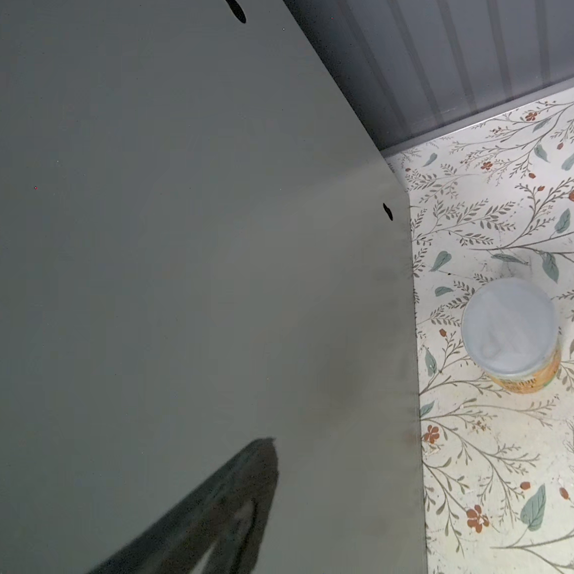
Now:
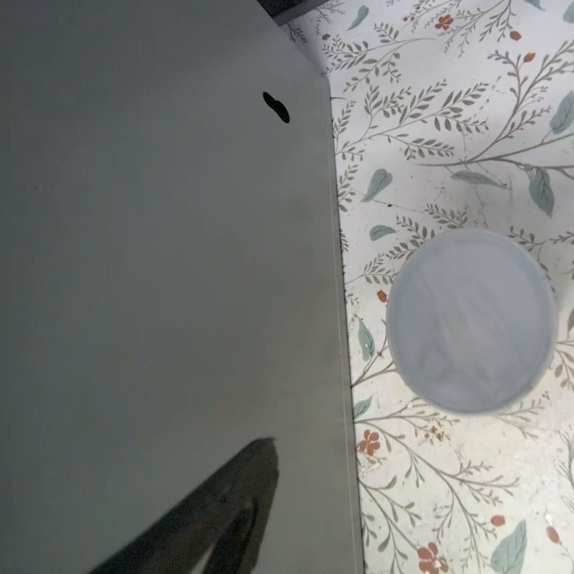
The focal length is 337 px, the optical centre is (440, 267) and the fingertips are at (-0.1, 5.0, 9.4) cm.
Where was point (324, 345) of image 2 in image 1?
[398, 367]
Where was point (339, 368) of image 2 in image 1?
[410, 382]
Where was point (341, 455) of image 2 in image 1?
[408, 444]
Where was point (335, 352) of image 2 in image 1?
[407, 371]
